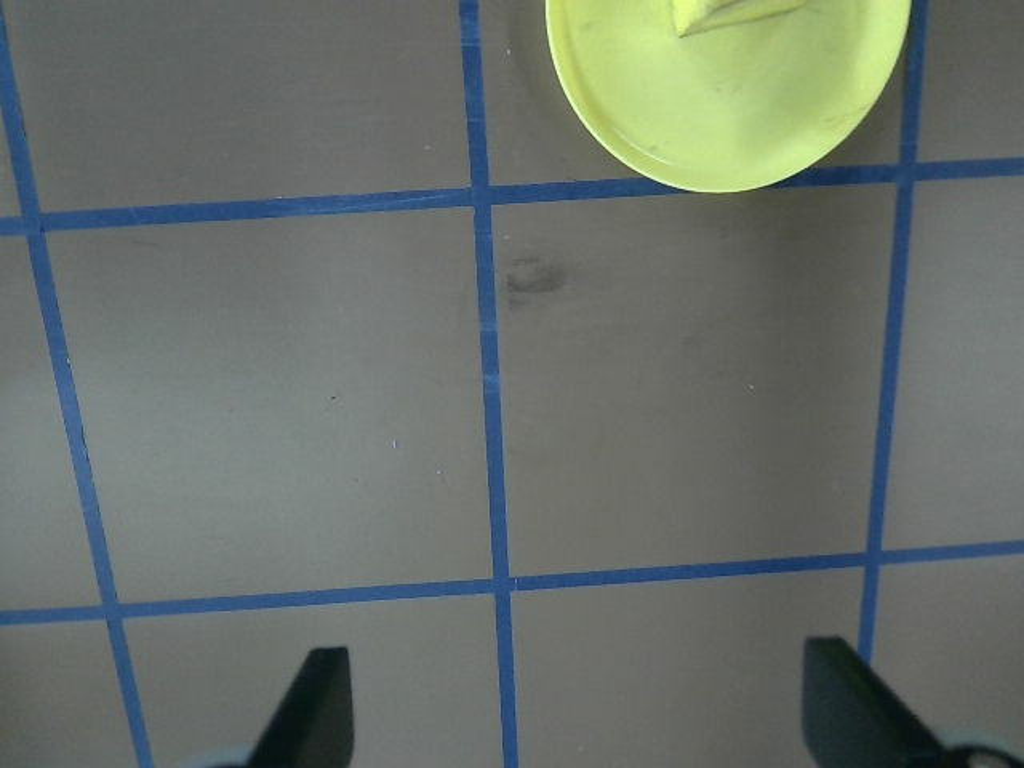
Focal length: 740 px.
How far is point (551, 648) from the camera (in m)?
0.49
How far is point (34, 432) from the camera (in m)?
0.43
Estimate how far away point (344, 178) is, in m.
0.40
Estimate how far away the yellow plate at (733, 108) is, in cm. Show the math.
Real size: about 16.2 cm
Edge pixels: (568, 96), (877, 96)
Size in pixels = 877 - 568 = 309 px
Distance from the camera = focal length * real size / size in pixels = 740 * 16.2 / 309 = 38.8 cm
